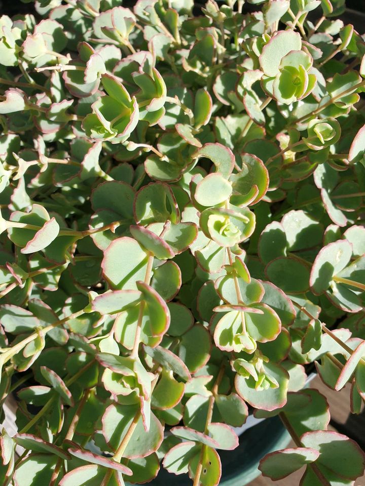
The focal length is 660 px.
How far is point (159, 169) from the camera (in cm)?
29.3
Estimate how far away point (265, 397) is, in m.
0.270
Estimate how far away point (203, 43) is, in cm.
31.9
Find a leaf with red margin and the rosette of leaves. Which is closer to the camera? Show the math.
Leaf with red margin: pixel (99, 460), depth ≈ 23.7 cm
Rosette of leaves: pixel (286, 68), depth ≈ 26.9 cm
Compare the depths: 23.7 < 26.9
Closer to the camera: leaf with red margin
